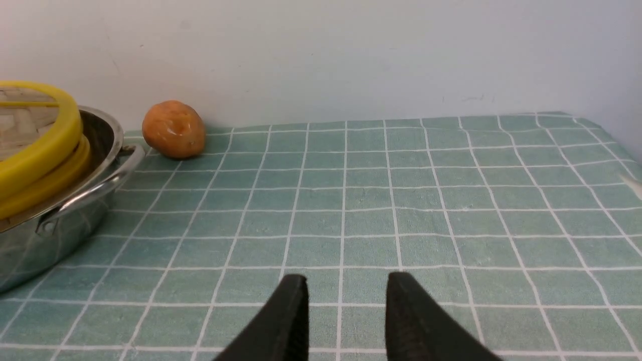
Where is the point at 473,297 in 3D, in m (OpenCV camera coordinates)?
(0.099, 0.075, 0.316)

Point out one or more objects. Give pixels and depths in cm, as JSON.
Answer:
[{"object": "pot", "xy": [102, 138], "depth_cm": 44.3}]

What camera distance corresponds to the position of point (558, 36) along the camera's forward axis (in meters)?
0.502

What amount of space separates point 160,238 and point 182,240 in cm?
2.2

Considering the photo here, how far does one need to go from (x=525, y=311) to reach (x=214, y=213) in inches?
11.25

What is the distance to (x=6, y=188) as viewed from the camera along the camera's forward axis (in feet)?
1.064

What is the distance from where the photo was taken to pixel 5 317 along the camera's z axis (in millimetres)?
346

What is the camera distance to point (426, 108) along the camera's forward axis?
0.564 meters

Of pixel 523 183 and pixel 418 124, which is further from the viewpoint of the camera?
pixel 418 124

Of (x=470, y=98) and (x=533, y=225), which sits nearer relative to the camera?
(x=533, y=225)

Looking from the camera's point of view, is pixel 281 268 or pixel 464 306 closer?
pixel 464 306

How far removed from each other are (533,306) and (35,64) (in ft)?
2.037

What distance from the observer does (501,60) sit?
0.522m

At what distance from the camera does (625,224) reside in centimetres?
36.5

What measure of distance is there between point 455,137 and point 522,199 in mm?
139

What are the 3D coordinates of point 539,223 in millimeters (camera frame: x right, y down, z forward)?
(172, 29, 377)

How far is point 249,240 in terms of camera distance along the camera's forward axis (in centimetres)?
40.2

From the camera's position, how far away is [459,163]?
0.474 meters
